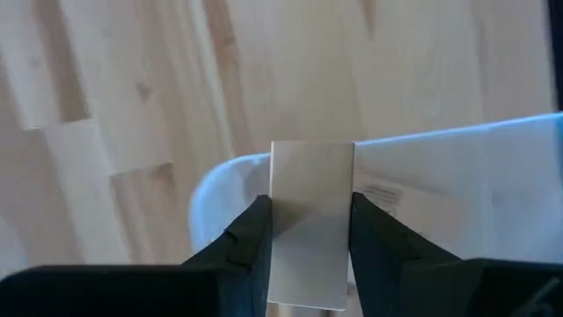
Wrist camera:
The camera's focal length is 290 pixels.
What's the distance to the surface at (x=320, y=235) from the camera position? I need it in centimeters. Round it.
10 centimeters
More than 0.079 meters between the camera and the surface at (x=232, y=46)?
yes
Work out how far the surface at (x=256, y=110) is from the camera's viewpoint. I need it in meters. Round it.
0.19 meters
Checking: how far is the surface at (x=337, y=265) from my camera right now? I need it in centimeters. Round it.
10 centimeters
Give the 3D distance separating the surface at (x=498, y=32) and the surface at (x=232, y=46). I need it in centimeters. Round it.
18 centimeters
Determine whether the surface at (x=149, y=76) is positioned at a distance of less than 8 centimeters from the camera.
no
